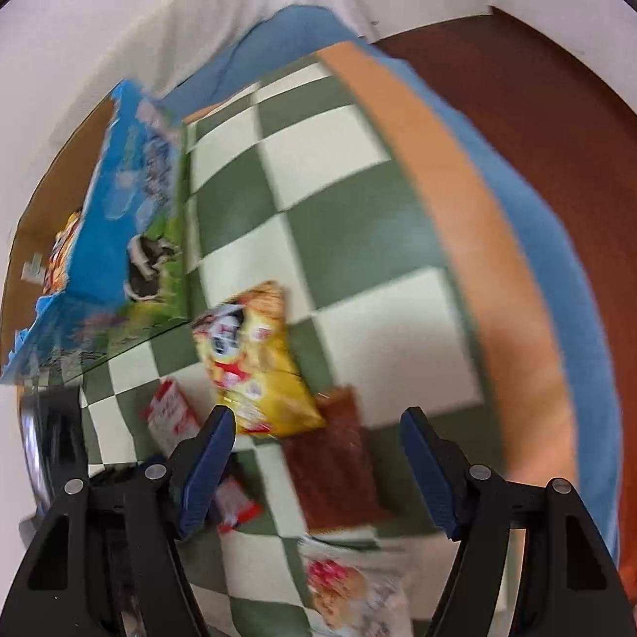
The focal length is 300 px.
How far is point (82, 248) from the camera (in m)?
0.137
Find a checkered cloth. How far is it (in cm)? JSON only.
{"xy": [300, 197], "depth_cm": 19.2}
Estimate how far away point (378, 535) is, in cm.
15.8
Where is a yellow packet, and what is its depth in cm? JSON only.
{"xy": [240, 337], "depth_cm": 18.9}
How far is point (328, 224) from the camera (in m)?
0.182
